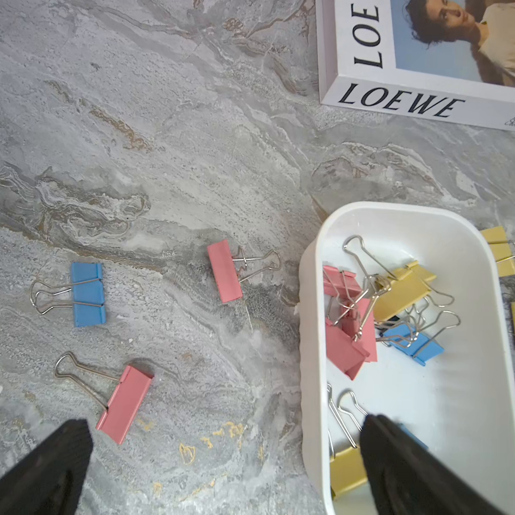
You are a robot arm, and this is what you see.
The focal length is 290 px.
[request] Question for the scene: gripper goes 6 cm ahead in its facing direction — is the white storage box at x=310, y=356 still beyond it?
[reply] yes
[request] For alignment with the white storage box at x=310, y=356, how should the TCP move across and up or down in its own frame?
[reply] right by 6.7 cm and down by 7.6 cm
